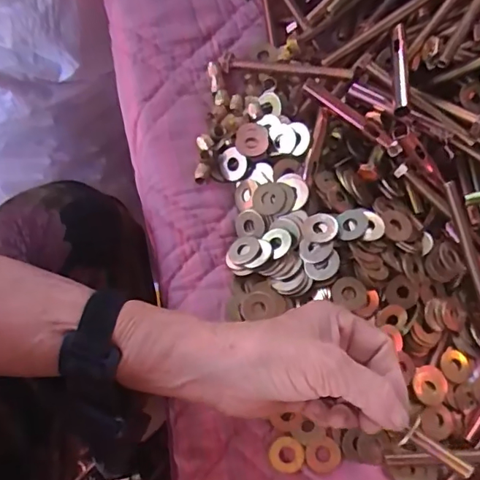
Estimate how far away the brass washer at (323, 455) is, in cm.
34.0
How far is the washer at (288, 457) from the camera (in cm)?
33.8
